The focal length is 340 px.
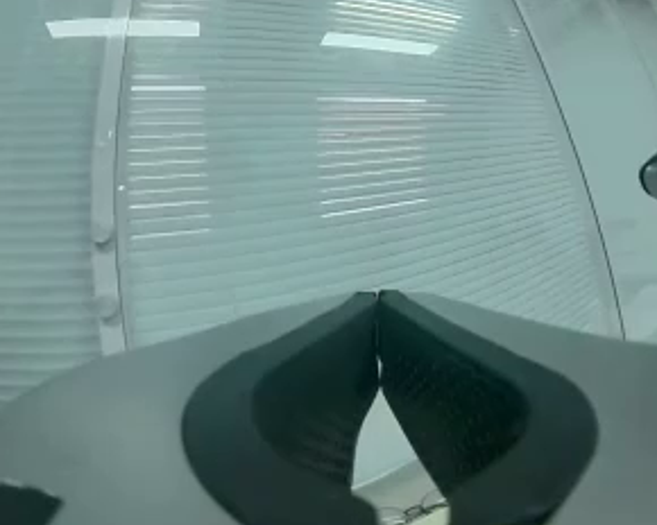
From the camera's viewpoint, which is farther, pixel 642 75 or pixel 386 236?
pixel 642 75

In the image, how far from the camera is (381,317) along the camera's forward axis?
4.29 inches

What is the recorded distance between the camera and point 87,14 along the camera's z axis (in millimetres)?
424

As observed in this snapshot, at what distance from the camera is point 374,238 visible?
0.589 meters

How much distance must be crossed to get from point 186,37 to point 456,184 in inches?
23.03

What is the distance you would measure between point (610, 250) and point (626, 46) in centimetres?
120.8

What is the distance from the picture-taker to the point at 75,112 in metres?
0.433

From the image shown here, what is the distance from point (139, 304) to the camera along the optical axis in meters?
0.471

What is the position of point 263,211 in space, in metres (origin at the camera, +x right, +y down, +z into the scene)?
(-0.100, -0.075, 0.530)

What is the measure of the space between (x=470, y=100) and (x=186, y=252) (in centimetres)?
66.3

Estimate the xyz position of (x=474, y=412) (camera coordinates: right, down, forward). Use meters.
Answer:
(0.033, 0.038, 0.081)

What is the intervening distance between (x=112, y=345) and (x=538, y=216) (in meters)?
0.851

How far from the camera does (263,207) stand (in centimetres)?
53.0

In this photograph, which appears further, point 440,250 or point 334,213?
point 440,250

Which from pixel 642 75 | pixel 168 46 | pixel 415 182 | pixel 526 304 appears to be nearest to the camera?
pixel 168 46

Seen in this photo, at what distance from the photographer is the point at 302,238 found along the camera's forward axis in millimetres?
549

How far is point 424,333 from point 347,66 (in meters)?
0.628

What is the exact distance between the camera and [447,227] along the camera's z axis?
0.638 metres

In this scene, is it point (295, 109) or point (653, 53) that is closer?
point (295, 109)

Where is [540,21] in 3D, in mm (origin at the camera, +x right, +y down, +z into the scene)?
(724, -778, 815)

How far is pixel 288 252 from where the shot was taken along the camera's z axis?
542 mm

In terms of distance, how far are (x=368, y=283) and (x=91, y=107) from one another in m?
0.515

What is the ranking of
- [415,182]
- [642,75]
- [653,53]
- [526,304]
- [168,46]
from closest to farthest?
1. [168,46]
2. [415,182]
3. [526,304]
4. [642,75]
5. [653,53]
